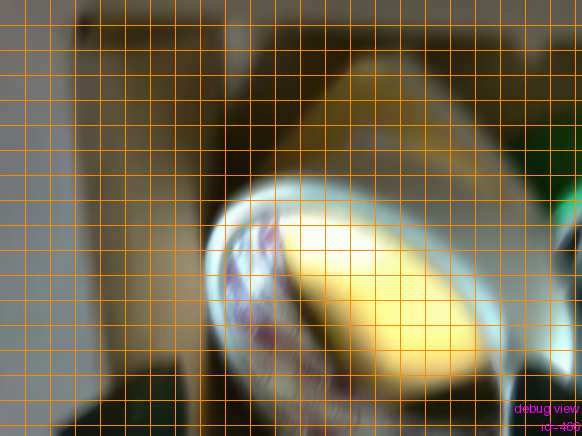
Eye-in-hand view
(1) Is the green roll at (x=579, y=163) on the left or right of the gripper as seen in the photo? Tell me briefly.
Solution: Right, as far as I can tell.
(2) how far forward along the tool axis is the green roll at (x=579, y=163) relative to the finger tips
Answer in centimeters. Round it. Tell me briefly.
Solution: About 6 cm, forward only.
